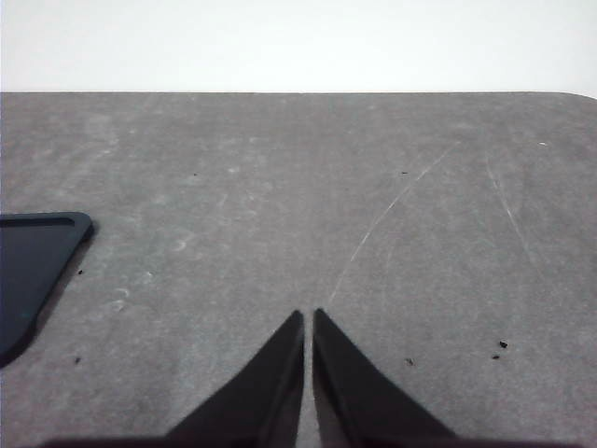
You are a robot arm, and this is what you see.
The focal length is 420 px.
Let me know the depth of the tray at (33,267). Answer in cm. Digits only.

31.0

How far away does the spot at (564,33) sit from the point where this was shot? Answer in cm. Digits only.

64.7

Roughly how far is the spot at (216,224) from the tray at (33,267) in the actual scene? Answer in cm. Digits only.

13.8

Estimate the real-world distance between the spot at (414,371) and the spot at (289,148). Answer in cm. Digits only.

32.3

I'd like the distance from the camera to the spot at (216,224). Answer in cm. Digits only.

36.7

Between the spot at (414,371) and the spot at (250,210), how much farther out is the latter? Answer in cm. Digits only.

14.3

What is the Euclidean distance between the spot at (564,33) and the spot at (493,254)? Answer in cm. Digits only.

50.9

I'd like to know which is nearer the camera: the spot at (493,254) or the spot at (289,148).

spot at (493,254)

